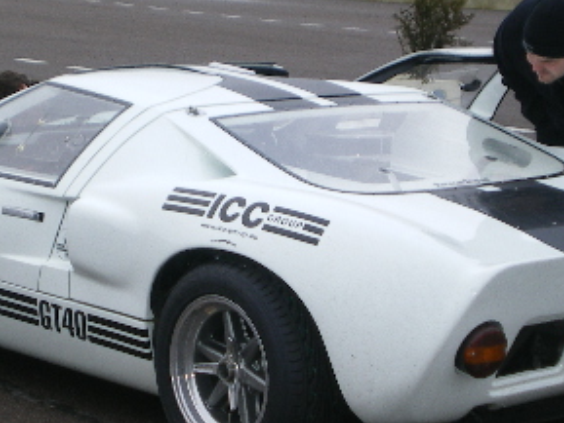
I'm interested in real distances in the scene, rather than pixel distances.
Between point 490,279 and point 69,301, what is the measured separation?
155 centimetres

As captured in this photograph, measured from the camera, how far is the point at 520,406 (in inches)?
178

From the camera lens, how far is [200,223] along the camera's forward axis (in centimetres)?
467

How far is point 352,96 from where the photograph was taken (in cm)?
545

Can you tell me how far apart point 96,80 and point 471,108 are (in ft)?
5.34

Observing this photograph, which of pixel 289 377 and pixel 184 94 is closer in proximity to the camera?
pixel 289 377

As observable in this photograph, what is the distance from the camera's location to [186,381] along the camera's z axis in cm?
479

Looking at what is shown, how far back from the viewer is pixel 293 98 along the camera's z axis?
210 inches

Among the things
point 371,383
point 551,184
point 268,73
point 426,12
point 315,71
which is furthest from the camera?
point 315,71

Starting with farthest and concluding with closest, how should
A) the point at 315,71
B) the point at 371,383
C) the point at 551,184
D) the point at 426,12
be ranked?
the point at 315,71 → the point at 426,12 → the point at 551,184 → the point at 371,383

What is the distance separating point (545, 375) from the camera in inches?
175

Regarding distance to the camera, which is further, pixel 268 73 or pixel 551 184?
pixel 268 73

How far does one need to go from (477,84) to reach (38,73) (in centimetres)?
887

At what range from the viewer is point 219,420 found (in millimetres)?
4773

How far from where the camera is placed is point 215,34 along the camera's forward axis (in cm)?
1967

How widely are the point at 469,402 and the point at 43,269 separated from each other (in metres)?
1.59

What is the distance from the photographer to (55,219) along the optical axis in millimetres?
5152

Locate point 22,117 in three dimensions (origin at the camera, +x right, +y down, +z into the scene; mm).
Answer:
(-919, -332, 5610)

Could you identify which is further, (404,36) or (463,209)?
(404,36)

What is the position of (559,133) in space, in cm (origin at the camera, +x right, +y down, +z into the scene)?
(103, -29, 595)

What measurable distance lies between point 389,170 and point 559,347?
85 centimetres

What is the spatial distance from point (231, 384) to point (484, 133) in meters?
1.38

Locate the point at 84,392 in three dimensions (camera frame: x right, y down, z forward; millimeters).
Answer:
(-692, 637, 5533)
